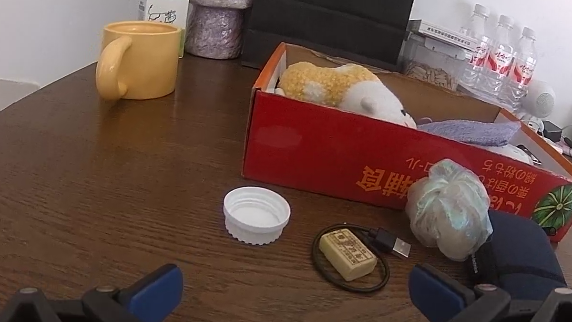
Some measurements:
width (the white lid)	1.6 inches
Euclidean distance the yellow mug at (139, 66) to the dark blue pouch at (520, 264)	15.3 inches
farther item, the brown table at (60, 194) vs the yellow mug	The yellow mug
